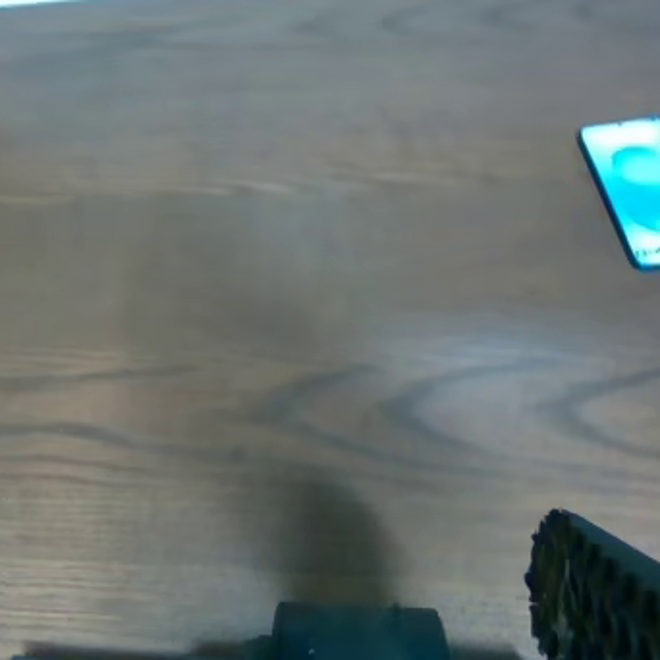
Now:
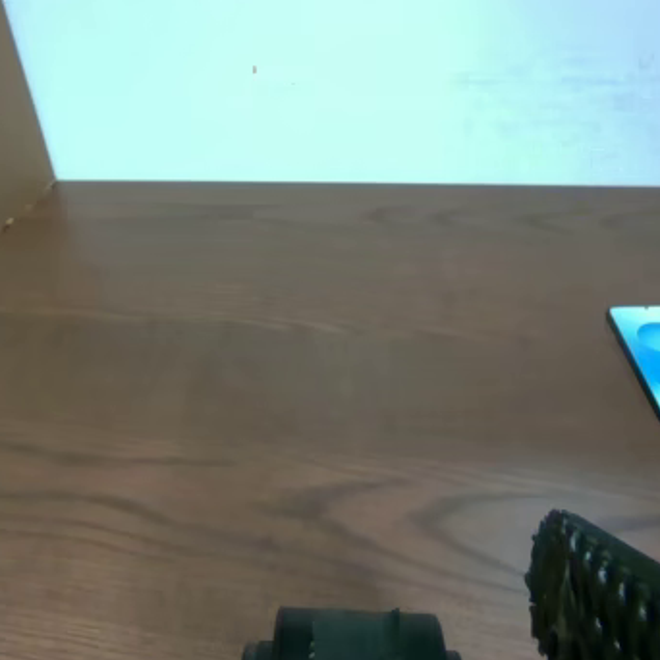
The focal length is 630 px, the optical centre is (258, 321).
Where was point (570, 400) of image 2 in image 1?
[539, 250]
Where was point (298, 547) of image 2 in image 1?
[269, 454]
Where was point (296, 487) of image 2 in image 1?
[259, 387]
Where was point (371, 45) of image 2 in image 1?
out of view
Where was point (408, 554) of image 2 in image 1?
[380, 448]
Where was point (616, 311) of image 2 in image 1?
[588, 132]
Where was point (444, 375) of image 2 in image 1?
[405, 234]
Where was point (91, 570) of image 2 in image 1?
[62, 506]
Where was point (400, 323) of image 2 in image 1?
[353, 171]
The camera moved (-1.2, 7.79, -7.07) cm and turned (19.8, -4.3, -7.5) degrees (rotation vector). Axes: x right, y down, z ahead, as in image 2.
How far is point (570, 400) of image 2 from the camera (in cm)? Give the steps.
Same point in image 1: (539, 250)
Lens distortion: small
Corrected for the turn = (539, 250) rotated by (-19.8, 4.3, 7.5) degrees = (601, 516)
Disparity in y = 516 − 400 = 116 px
Pixels from centre = 516 − 321 = 195 px
Depth = (focal length × move down − pixels from centre × move ahead) / disparity = (630 × 7.79 − 195 × (-7.07)) / 116 = (4907.7 − (-1378.65)) / 116 = 6286.35 / 116 = 54.2 cm
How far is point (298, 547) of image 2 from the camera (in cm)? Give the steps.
Same point in image 1: (269, 454)
Lens distortion: small
Corrected for the turn = (269, 454) rotated by (-19.8, 4.3, 7.5) degrees = (286, 715)
Disparity in y = 715 − 547 = 168 px
Pixels from centre = 715 − 321 = 394 px
Depth = (focal length × move down − pixels from centre × move ahead) / disparity = (630 × 7.79 − 394 × (-7.07)) / 168 = (4907.7 − (-2785.58)) / 168 = 7693.28 / 168 = 45.8 cm
